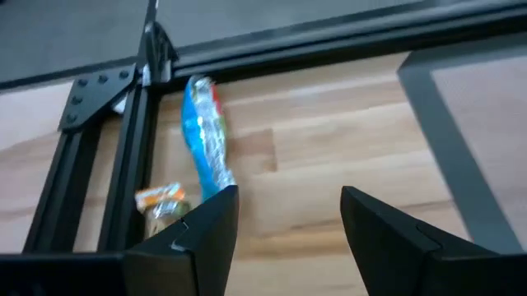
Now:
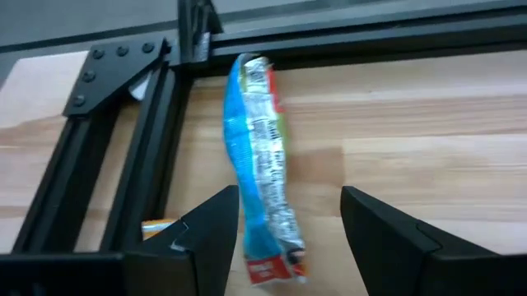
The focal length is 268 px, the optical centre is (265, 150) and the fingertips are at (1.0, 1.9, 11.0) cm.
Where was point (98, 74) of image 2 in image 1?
[84, 97]
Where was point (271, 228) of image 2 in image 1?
[216, 183]
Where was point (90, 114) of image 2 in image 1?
[82, 127]
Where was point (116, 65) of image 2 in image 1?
[99, 89]
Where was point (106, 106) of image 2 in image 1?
[94, 120]
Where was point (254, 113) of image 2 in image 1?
[203, 115]
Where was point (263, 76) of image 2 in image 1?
[208, 90]
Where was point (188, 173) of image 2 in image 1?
[163, 159]
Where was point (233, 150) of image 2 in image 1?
[190, 140]
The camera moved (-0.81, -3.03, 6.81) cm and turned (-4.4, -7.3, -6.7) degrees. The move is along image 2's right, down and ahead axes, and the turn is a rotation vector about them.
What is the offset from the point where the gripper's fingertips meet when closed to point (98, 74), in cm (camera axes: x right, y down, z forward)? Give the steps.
Match in image 1: (84, 97)
Lens distortion: small
Without the rotation = (84, 97) rotated by (4.4, 7.3, 6.7) degrees = (135, 62)
Parallax in x = 135 - 98 = 37 px
Pixels from centre = 135 - 265 = -130 px
Depth = (focal length * move right - pixels from centre * move ahead) / parallax = (268 * (-0.81) - (-130) * 6.81) / 37 = (-217.08 - (-885.3)) / 37 = 668.22 / 37 = 18.1 cm
Right of the camera: about -11.5 cm
Down from the camera: about -5.2 cm
Offset = (right, down, depth) - fingertips = (-11.5, -5.2, 18.1) - (1.0, 1.9, 11.0) = (-12.5, -7.1, 7.1) cm
Is that point where the fingertips would close? no
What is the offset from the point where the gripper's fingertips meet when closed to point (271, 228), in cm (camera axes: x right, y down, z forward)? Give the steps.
Match in image 1: (216, 183)
Lens distortion: small
Without the rotation = (216, 183) rotated by (4.4, 7.3, 6.7) degrees = (249, 158)
Parallax in y = 158 - 228 = -70 px
Pixels from centre = 158 - 150 = 8 px
Depth = (focal length * move down - pixels from centre * move ahead) / parallax = (268 * (-3.03) - 8 * 6.81) / (-70) = (-812.04 - 54.48) / (-70) = -866.52 / (-70) = 12.4 cm
Right of the camera = (x - centre x) * depth / focal length = (271 - 265) * 12.4 / 268 = 0.3 cm
Down from the camera = (y - centre y) * depth / focal length = (228 - 150) * 12.4 / 268 = 3.6 cm
Offset = (right, down, depth) - fingertips = (0.3, 3.6, 12.4) - (1.0, 1.9, 11.0) = (-0.7, 1.7, 1.4) cm
Is that point where the fingertips would close? no
